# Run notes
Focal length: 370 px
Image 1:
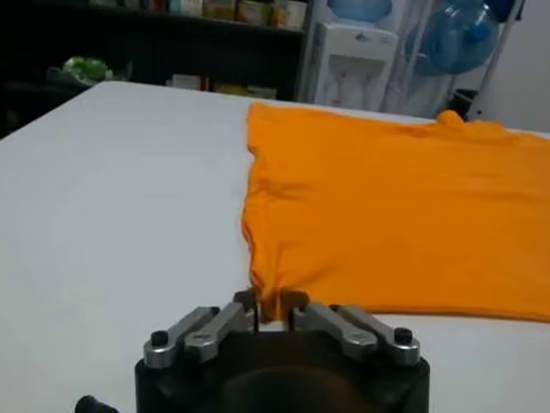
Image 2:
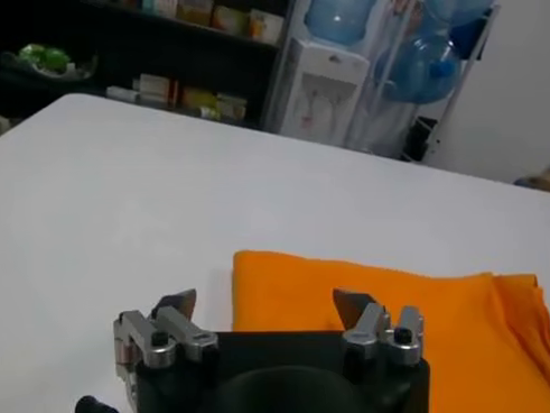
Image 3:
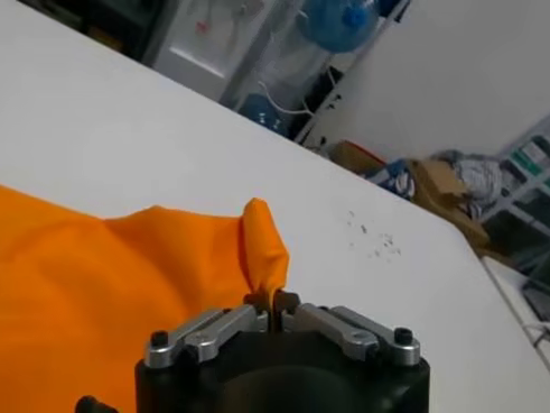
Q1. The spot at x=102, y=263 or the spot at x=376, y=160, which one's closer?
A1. the spot at x=102, y=263

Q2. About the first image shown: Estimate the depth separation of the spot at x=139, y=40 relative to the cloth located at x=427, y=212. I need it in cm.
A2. approximately 143.7 centimeters

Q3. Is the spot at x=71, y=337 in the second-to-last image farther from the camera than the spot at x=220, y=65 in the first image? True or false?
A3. false

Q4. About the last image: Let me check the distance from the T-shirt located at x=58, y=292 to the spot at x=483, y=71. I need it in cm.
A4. approximately 227.3 centimeters

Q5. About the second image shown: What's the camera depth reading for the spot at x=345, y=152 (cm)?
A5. approximately 65.4 centimeters

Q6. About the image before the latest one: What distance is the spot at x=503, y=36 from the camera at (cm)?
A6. approximately 188.2 centimeters

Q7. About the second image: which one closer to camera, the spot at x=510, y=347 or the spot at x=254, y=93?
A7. the spot at x=510, y=347

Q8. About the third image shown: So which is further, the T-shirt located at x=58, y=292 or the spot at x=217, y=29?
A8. the spot at x=217, y=29

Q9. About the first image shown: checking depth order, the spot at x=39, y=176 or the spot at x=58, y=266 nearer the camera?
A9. the spot at x=58, y=266

